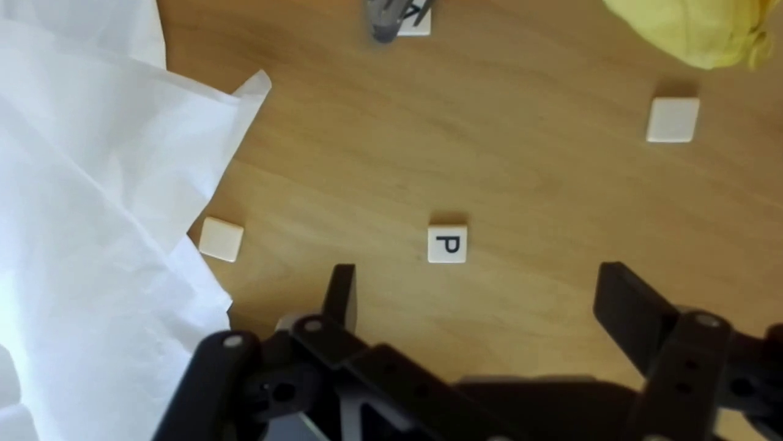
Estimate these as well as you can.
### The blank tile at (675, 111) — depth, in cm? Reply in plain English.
I'd say 19 centimeters.

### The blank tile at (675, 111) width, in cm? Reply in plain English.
I'd put it at 2 centimeters.

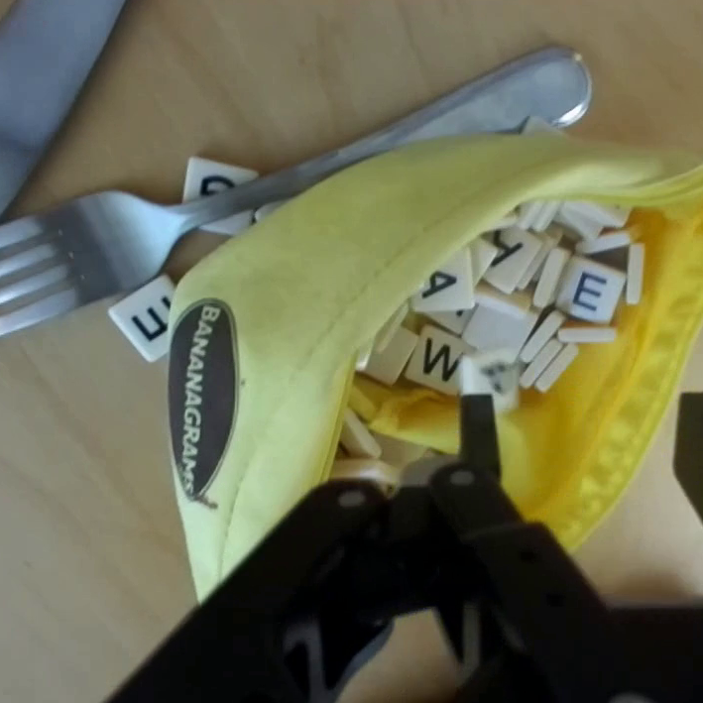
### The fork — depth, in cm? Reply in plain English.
I'd say 19 centimeters.

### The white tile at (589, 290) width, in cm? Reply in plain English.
I'd put it at 2 centimeters.

